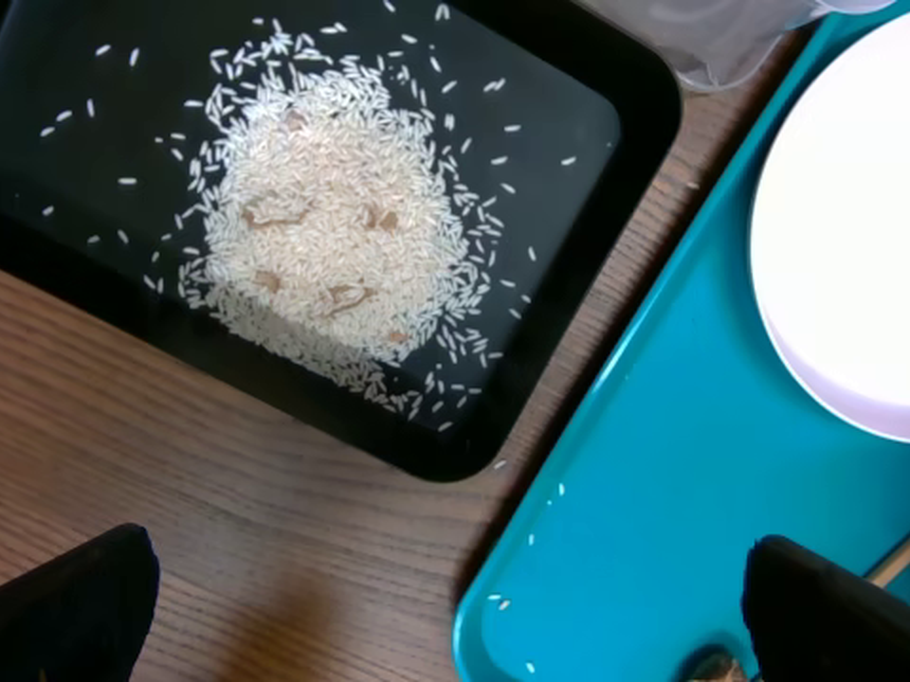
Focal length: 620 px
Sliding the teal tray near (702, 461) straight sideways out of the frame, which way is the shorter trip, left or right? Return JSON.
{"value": "right"}
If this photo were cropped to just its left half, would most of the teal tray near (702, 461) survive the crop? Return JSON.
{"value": "no"}
